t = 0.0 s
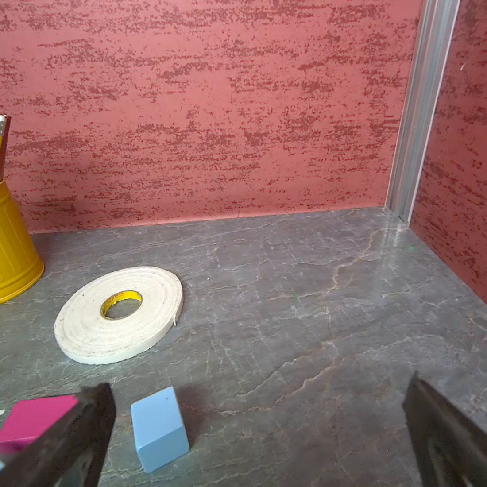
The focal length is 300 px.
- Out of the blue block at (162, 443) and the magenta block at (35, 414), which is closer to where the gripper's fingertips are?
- The blue block
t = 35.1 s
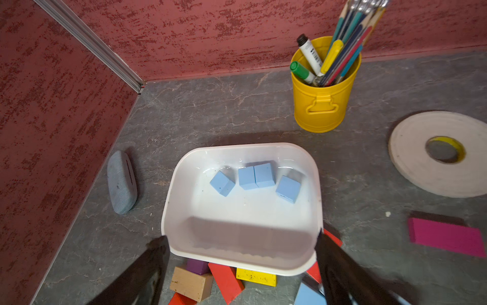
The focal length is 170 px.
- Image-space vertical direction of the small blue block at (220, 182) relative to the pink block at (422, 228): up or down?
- Up
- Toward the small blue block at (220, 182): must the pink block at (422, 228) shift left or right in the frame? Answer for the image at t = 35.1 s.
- Left
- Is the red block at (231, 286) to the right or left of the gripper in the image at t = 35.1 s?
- Left
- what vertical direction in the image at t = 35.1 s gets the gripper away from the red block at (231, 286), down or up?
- Up
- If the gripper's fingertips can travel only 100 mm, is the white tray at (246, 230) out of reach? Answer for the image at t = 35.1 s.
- Yes
